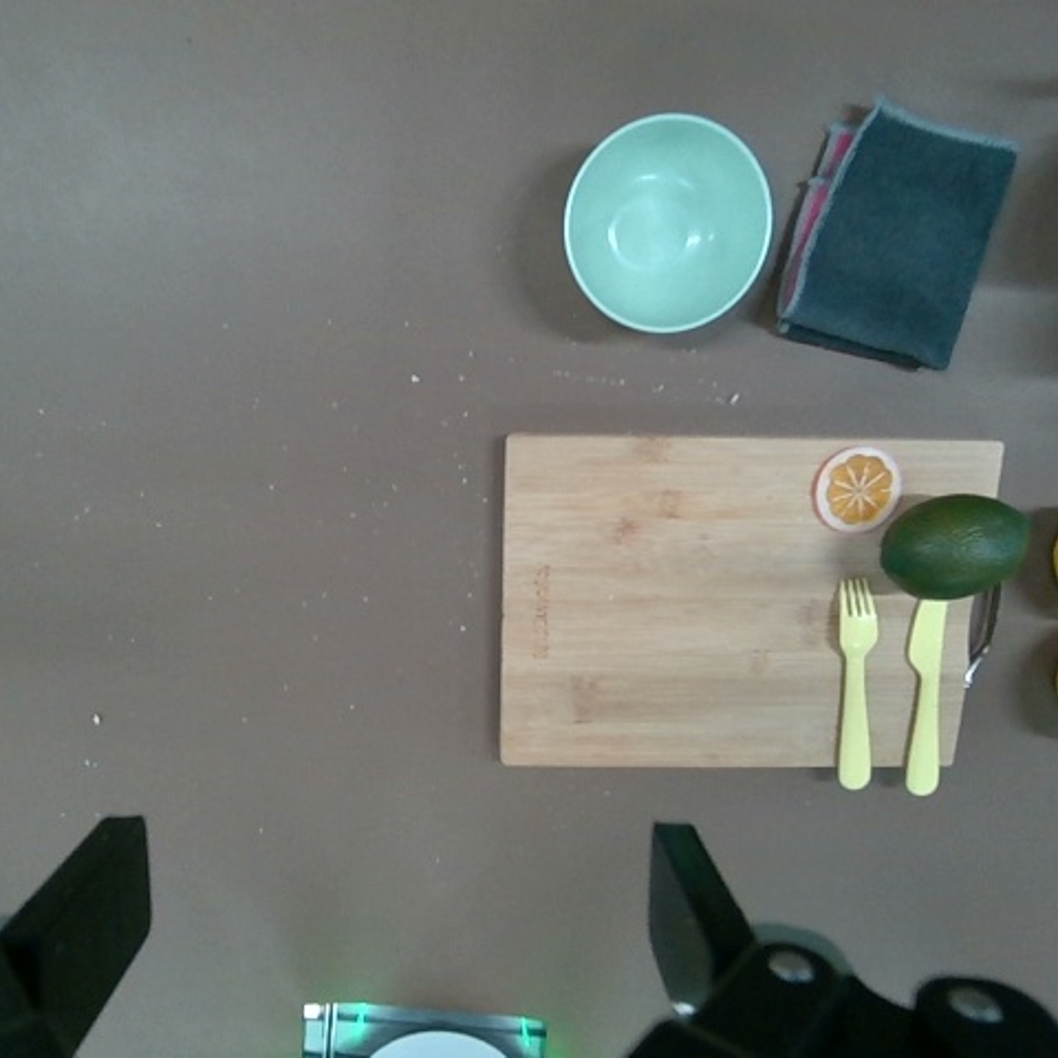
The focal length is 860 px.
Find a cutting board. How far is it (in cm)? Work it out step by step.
Pixel: (675, 567)
Edges: (749, 765), (753, 439)
Size in the image = sqrt((753 - 749)^2 + (765 - 439)^2) = 326 px
Real size ≈ 23.5 cm
Distance = focal length * real size / size in the image = 860 * 23.5 / 326 = 62.0 cm
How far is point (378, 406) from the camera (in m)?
0.566
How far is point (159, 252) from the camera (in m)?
0.544
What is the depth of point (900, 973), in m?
0.662
